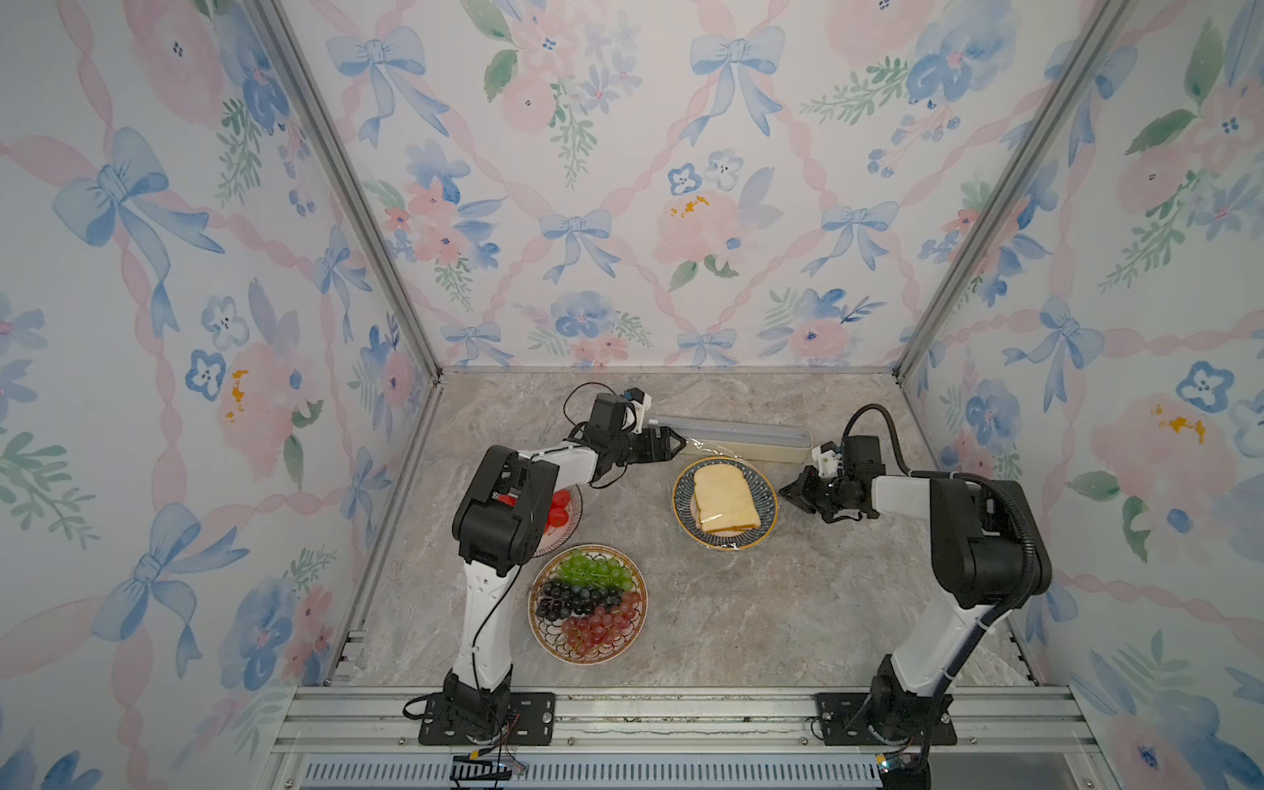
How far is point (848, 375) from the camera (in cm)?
123.6
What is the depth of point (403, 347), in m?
1.149
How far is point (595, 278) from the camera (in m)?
1.069
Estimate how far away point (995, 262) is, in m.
0.958
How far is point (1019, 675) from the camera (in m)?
0.806
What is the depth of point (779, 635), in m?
0.842
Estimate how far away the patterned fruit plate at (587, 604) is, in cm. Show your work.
Edge pixels: (587, 543), (587, 664)
Real size ~ 20.1 cm
Size in the image = 664 - 543 = 121 px
Focal length ~ 490 px
Distance = focal length * real size / size in the image = 490 * 20.1 / 121 = 81.4 cm
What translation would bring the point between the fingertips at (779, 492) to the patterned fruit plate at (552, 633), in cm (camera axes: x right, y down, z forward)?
-43.6, 21.0, -18.5
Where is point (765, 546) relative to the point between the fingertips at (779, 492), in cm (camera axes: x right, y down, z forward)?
-4.6, 9.2, -6.9
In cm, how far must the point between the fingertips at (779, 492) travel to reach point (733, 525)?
14.9
